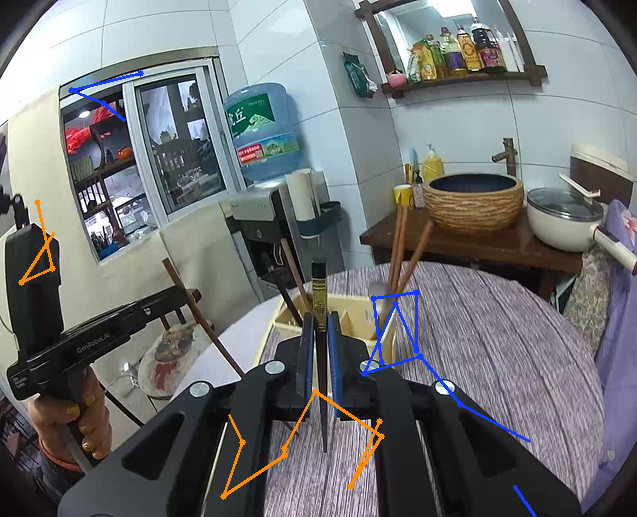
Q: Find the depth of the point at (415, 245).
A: 0.748 m
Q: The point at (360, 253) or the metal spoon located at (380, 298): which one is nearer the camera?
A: The metal spoon located at (380, 298)
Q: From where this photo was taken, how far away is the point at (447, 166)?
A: 0.945 m
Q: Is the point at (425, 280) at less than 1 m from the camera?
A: Yep
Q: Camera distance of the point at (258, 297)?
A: 1.202 m
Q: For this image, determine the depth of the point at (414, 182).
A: 1.040 m
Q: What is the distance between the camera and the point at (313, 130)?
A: 0.883 m
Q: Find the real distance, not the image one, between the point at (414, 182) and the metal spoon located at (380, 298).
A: 0.951 m
